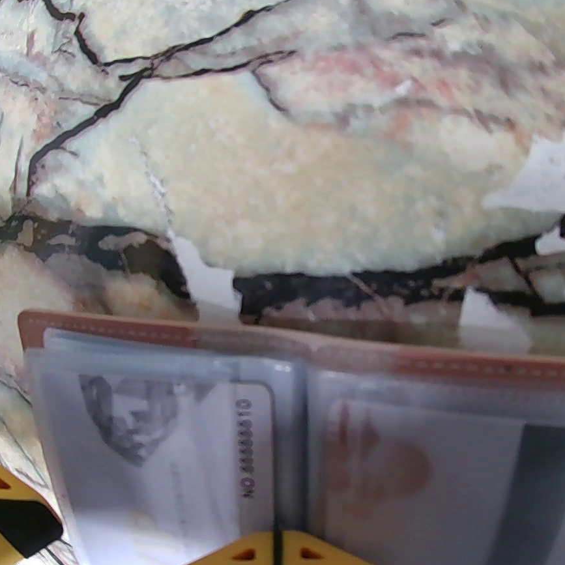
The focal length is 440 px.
(1) Swiping on a touchscreen showing this image from the white credit card at (163, 467) straight over to the marble at (328, 122), would the swipe go left or right?
Solution: Right
(2) When the white credit card at (163, 467) is pulled away from the marble at (328, 122), which side of the white credit card at (163, 467) goes last, right or left?
Solution: Right
(3) If you rotated this photo by 180 degrees, would the marble at (328, 122) be the lower of the two, compared with the white credit card at (163, 467)?
Solution: Yes
